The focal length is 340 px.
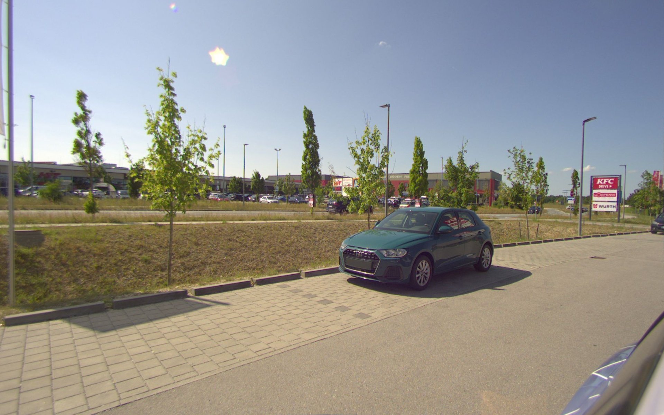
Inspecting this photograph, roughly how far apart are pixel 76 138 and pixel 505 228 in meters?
26.8

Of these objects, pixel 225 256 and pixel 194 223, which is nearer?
pixel 225 256

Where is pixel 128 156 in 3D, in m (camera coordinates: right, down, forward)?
(-5.18, -1.17, 8.91)

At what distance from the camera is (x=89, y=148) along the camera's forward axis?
50.8 ft

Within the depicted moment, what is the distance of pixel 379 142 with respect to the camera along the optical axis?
14.5 meters

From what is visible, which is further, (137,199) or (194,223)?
(137,199)

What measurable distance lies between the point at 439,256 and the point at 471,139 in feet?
47.3

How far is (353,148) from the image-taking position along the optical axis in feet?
48.2

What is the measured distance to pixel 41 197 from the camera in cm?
3006

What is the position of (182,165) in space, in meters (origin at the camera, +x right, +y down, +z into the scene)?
(-4.03, -1.02, 9.55)

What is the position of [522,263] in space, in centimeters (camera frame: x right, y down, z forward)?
(500, 147, 882)

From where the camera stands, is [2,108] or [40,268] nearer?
[2,108]

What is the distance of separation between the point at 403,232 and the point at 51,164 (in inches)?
3278

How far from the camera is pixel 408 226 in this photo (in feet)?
26.6

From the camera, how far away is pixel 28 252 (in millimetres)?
9317

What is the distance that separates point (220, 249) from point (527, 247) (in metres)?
11.2

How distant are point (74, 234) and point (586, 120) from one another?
2325 cm

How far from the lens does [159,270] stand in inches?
423

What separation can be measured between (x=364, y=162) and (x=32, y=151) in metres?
37.3

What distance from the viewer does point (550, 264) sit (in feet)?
28.0

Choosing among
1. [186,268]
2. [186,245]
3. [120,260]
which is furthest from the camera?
[186,245]

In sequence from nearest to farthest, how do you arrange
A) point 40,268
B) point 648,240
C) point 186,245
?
point 40,268 < point 186,245 < point 648,240

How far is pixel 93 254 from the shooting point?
10.3 metres
